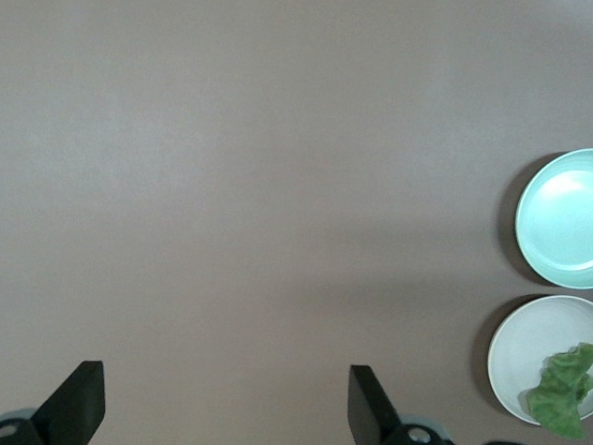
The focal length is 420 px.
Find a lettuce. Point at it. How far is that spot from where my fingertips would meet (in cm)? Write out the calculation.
Where the fingertips would meet: at (227, 385), depth ≈ 16.4 cm
Lettuce: at (565, 384), depth ≈ 59.9 cm
Ahead = object depth − fingertip depth = 59.9 − 16.4 = 43.5 cm
Right of the fingertips ≈ 46.5 cm
Down from the fingertips ≈ 16.4 cm
Distance = √(ahead² + right² + down²) = √(43.5² + 46.5² + 16.4²) = 65.8 cm
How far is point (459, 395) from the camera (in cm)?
63.3
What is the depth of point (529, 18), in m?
0.576
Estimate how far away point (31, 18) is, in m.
0.577
